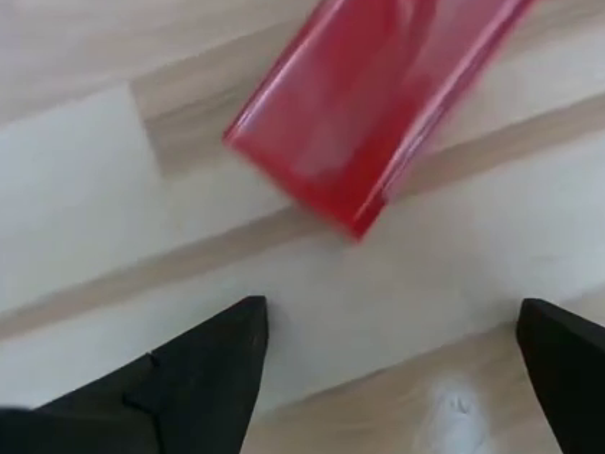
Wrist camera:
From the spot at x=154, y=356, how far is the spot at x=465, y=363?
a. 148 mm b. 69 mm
b
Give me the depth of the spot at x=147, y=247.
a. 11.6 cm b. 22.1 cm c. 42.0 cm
a
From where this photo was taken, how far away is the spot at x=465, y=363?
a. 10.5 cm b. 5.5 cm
a
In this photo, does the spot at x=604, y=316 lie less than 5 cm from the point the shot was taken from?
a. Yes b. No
b
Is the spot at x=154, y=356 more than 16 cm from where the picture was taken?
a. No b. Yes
a
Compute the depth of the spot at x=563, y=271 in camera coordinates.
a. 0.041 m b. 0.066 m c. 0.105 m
c
